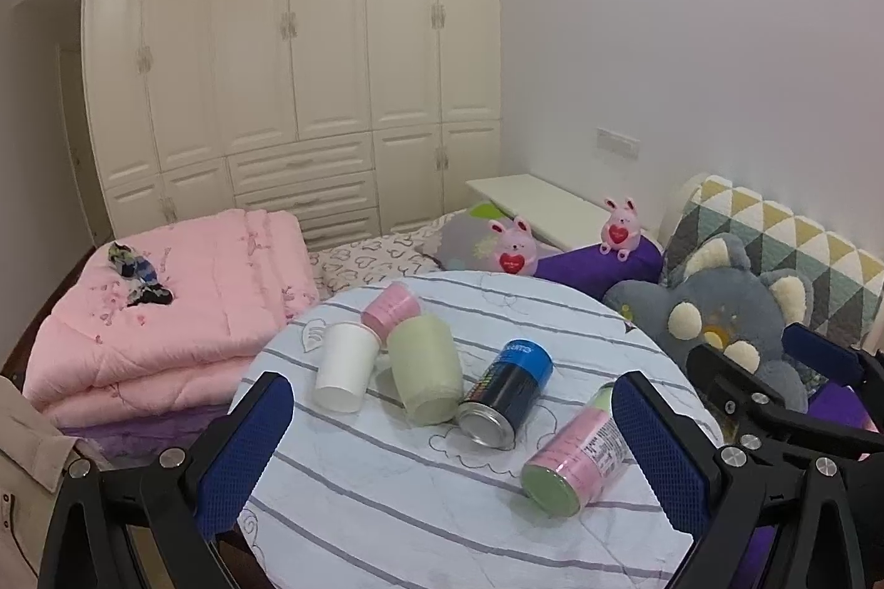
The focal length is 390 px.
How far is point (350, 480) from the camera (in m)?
0.321
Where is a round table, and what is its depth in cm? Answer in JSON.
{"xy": [432, 527], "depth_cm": 27.8}
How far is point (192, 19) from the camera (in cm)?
128.9
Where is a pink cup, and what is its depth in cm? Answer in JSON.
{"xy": [390, 310], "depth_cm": 49.3}
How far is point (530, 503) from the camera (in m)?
0.296
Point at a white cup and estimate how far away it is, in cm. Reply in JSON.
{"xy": [344, 374], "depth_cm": 38.8}
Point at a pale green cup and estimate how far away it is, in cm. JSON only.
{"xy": [427, 379], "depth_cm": 37.5}
